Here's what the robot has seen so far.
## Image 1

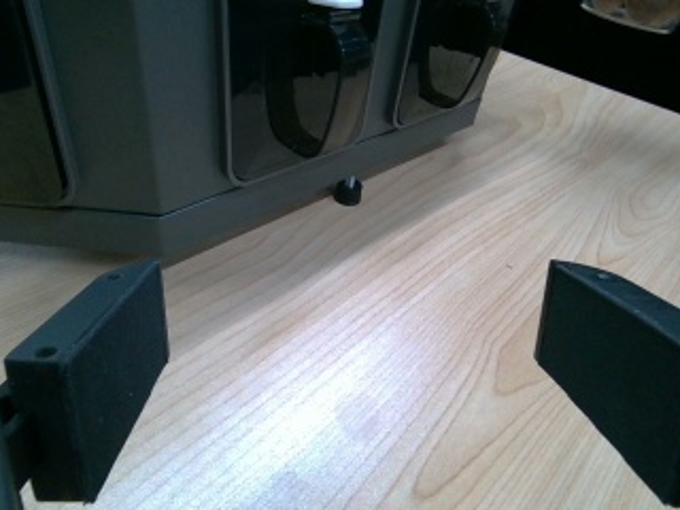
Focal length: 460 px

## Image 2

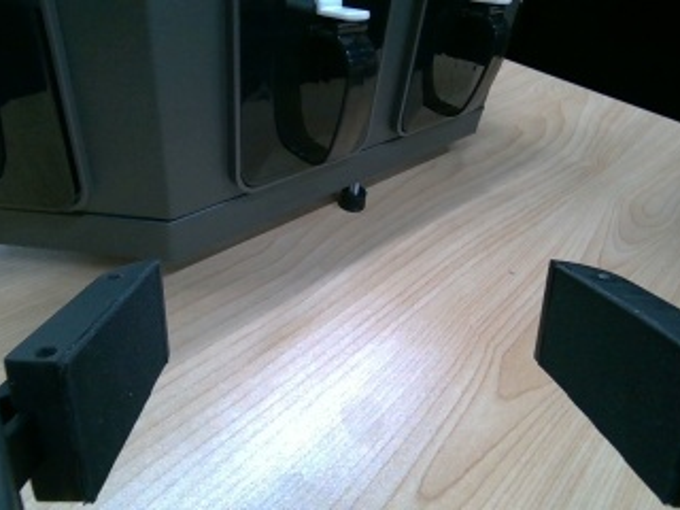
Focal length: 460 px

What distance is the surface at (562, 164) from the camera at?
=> 35.5 cm.
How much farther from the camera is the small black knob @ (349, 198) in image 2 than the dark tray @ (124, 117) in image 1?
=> 11.3 cm.
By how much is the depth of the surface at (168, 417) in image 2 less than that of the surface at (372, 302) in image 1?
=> 5.3 cm.
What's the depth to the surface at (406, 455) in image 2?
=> 15.0 cm.
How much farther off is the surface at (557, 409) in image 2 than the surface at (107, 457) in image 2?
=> 10.5 cm.
